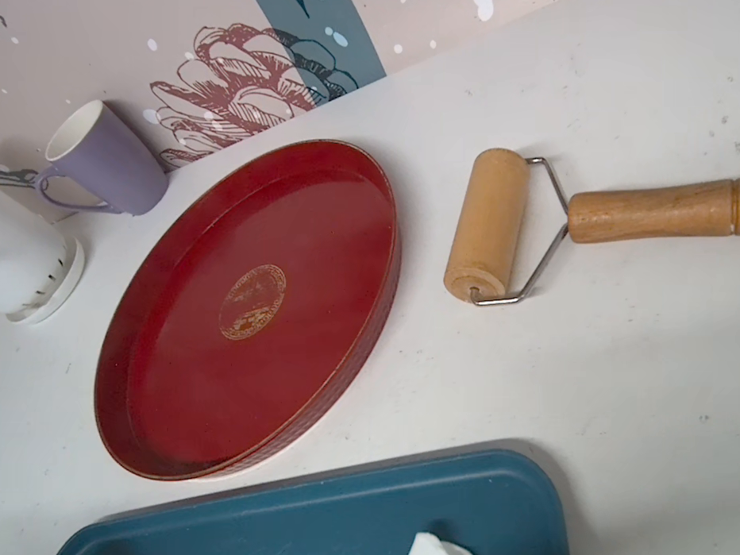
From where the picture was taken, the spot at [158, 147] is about 27.1 inches away.
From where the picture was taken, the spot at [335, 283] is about 16.7 inches away.
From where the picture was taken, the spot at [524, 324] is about 12.7 inches away.
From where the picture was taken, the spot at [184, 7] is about 22.3 inches away.
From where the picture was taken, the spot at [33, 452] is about 20.5 inches away.
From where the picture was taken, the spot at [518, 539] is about 9.9 inches away.
